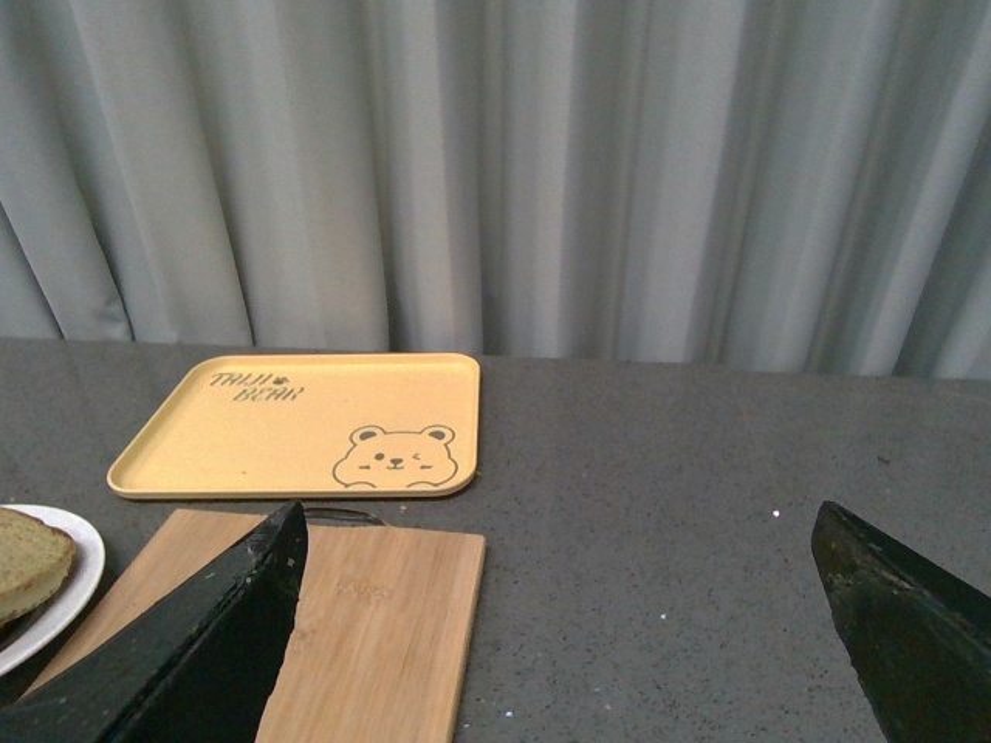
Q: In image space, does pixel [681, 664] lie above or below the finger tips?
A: In the camera image, pixel [681, 664] is below the finger tips.
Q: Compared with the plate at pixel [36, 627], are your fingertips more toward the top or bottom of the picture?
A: The fingertips are nearer the top of the picture than the plate at pixel [36, 627].
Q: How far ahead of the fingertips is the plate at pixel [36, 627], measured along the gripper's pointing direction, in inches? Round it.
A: 7 inches.
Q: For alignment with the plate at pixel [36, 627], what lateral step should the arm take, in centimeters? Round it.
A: Maybe 29 centimeters left.
